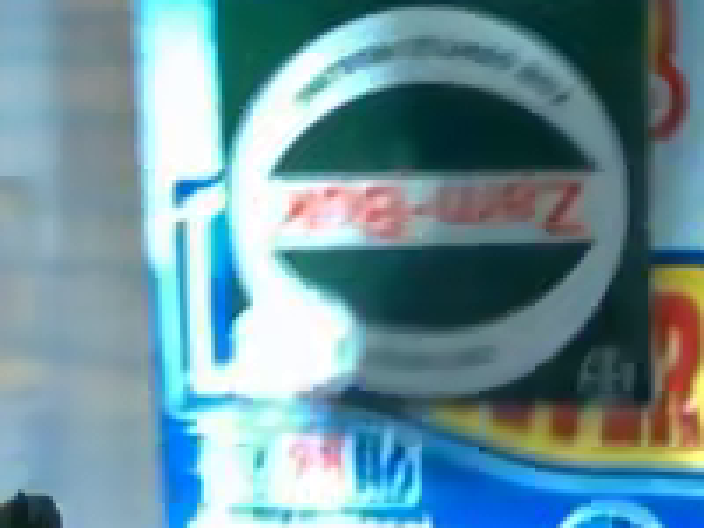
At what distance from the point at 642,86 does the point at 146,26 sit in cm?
8.2

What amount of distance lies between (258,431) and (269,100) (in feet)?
0.182

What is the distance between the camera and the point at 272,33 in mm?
184

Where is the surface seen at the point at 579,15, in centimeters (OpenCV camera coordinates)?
(3.6, -3.9, 17.4)

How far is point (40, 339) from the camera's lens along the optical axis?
244mm

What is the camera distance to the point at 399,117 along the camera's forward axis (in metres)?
0.181

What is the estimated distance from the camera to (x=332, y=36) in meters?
0.181

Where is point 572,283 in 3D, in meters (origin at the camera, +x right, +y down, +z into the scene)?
(0.036, 0.003, 0.181)

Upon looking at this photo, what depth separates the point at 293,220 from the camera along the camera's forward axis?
0.616ft

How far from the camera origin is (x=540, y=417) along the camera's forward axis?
18.7cm

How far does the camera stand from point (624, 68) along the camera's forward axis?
0.174 m

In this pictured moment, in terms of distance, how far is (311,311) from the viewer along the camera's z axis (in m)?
0.190

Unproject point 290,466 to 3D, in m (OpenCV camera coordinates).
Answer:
(-0.010, 0.034, 0.197)

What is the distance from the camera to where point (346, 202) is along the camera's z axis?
7.29 inches

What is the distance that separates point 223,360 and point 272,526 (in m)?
0.030

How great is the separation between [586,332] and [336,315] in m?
0.041
